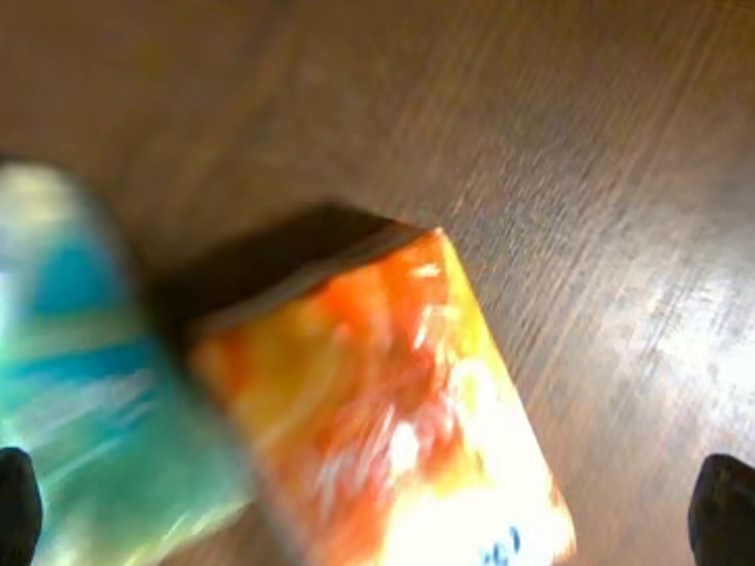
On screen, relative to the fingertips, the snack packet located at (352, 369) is higher.
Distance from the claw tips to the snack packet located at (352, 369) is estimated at 3.2 cm.
